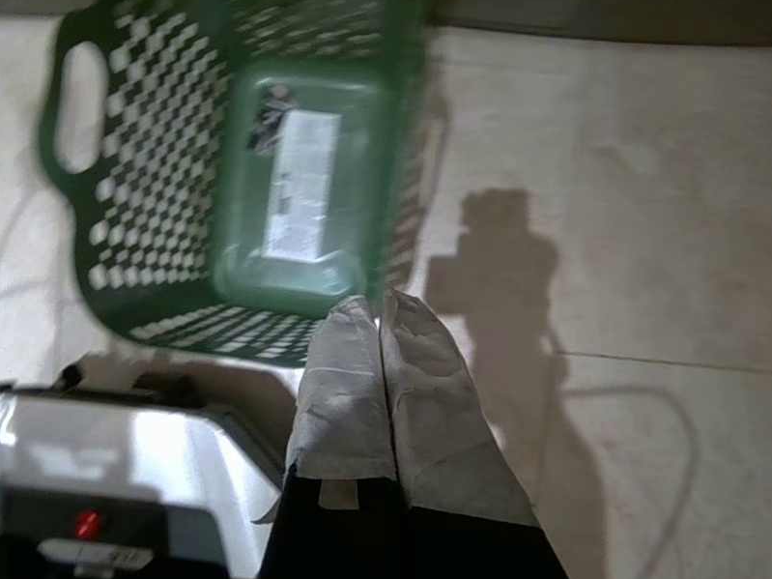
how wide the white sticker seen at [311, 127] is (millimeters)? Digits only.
75
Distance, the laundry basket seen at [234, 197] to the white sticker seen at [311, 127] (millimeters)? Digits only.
134
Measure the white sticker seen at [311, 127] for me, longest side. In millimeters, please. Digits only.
192
